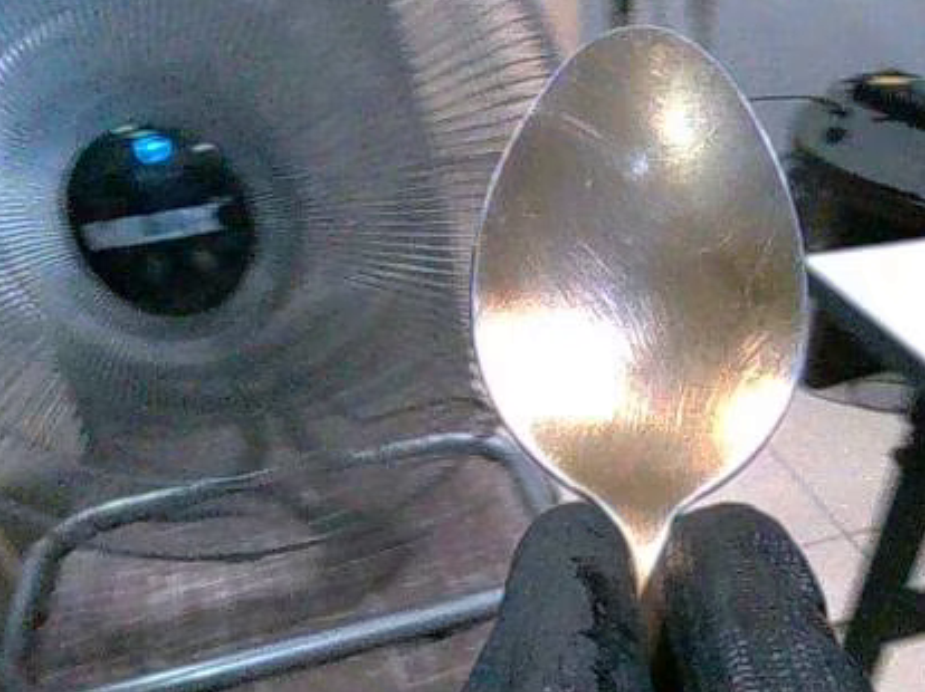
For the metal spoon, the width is 1.8 in.
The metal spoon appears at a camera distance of 4.4 in.
